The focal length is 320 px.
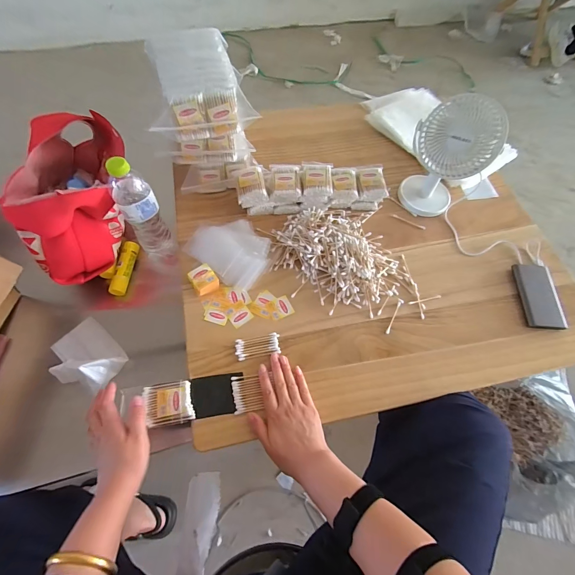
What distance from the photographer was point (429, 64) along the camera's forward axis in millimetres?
1998

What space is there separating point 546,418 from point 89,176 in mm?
1373

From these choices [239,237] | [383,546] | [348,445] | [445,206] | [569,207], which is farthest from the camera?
[569,207]

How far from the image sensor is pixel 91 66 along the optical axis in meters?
1.643

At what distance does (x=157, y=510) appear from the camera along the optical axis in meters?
0.788

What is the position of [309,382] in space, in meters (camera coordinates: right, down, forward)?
(0.036, 0.156, 0.517)

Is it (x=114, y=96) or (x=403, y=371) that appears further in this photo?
(x=114, y=96)

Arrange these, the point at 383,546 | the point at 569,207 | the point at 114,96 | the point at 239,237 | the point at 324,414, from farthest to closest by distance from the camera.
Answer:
the point at 114,96 > the point at 569,207 > the point at 239,237 > the point at 324,414 > the point at 383,546

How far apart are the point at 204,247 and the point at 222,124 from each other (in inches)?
8.68

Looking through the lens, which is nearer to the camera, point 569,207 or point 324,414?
point 324,414

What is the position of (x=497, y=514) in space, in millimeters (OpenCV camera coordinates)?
(274, 296, 413)

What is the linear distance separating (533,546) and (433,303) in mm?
878

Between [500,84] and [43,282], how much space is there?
2598mm

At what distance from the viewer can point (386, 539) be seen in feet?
1.023

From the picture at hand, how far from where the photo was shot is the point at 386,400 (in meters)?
0.513

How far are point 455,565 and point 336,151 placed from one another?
0.780 meters

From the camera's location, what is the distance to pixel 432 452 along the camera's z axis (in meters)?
0.456

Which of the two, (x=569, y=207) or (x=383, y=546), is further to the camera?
(x=569, y=207)

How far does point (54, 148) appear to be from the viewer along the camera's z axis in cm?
59.3

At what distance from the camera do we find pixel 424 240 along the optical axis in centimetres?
67.4

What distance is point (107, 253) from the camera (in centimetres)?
60.4

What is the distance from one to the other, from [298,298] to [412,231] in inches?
11.94

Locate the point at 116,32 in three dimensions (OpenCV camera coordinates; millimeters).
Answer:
(-1115, -1664, 2063)
